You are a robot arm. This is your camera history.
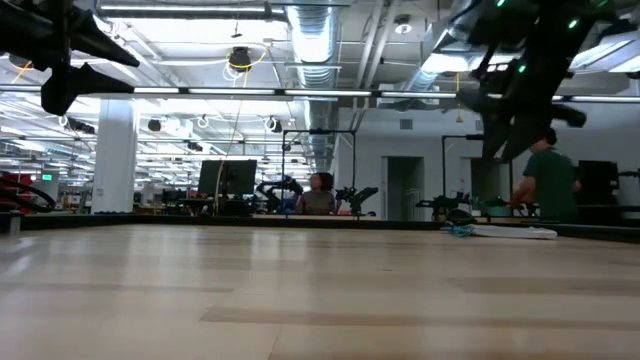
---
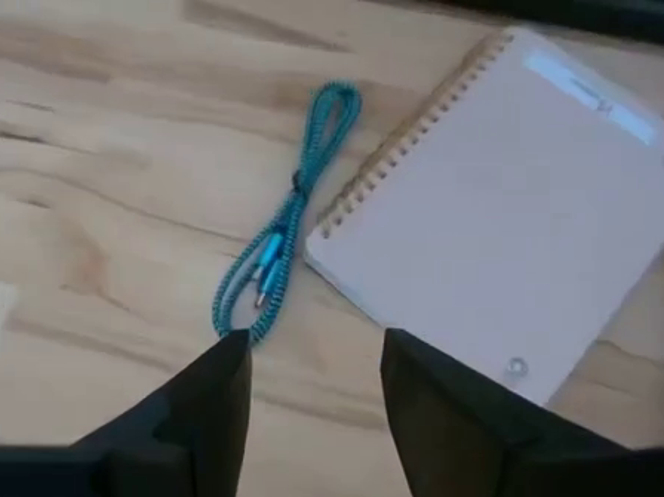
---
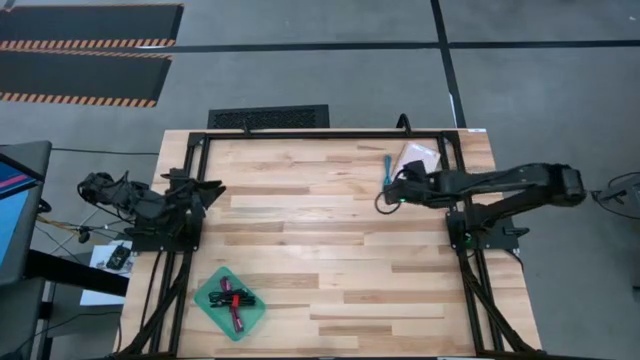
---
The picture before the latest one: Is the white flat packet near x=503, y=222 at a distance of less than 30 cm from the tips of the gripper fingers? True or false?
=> true
